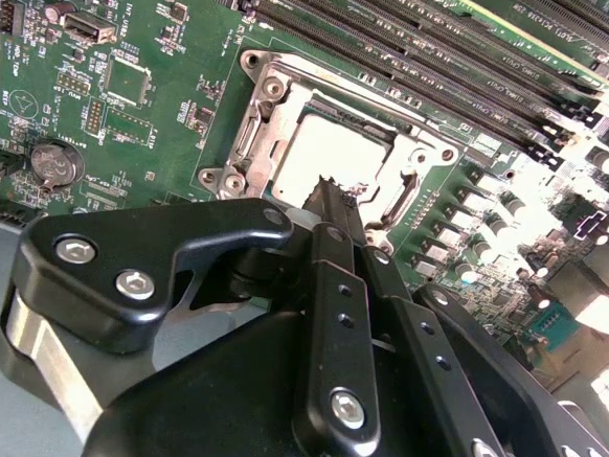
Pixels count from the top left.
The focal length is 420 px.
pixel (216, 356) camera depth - 7.1 cm
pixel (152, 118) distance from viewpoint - 18.0 cm
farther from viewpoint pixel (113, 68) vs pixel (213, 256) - pixel (113, 68)
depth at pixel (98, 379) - 6.5 cm
